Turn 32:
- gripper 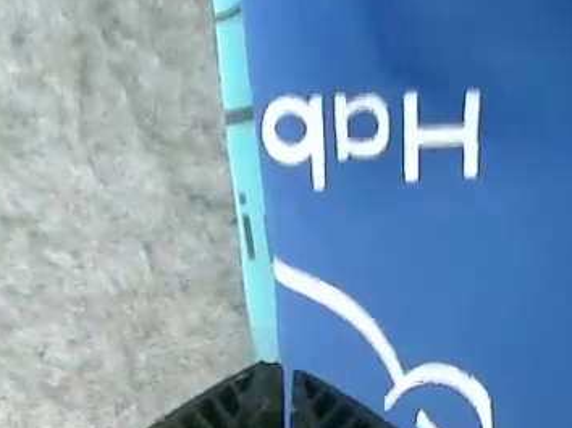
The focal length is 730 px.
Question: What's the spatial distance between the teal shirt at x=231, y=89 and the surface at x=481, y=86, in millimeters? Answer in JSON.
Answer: {"answer_mm": 59}

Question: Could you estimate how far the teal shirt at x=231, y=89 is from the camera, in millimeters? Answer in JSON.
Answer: {"answer_mm": 179}

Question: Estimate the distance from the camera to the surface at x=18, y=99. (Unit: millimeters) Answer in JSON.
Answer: {"answer_mm": 238}

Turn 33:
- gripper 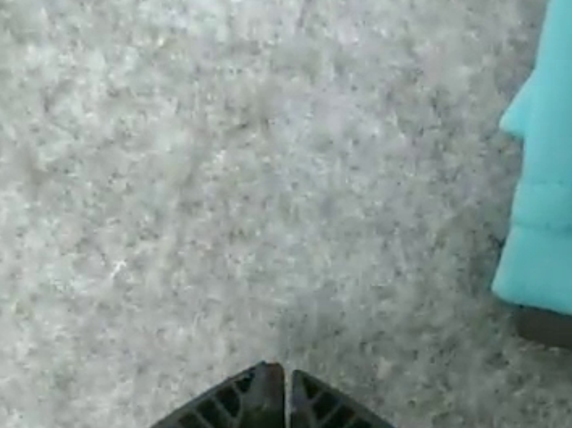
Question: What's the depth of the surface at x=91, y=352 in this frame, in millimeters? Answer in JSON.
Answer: {"answer_mm": 138}

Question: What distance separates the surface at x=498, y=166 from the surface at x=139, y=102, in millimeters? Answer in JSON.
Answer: {"answer_mm": 71}

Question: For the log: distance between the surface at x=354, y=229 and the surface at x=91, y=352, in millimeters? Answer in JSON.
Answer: {"answer_mm": 55}

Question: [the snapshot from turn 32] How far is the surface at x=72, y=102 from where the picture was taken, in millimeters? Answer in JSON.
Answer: {"answer_mm": 236}

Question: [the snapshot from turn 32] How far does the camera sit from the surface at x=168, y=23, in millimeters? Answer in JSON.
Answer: {"answer_mm": 229}

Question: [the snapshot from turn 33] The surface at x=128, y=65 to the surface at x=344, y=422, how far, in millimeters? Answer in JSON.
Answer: {"answer_mm": 81}

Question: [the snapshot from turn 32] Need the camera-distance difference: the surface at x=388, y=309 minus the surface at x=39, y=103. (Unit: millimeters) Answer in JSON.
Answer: {"answer_mm": -63}

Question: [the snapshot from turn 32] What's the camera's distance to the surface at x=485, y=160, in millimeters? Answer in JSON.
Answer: {"answer_mm": 170}

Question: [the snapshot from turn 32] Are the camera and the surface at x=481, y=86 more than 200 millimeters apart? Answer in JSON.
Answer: {"answer": false}

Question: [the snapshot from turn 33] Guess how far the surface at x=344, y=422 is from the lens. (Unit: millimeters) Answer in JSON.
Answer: {"answer_mm": 113}

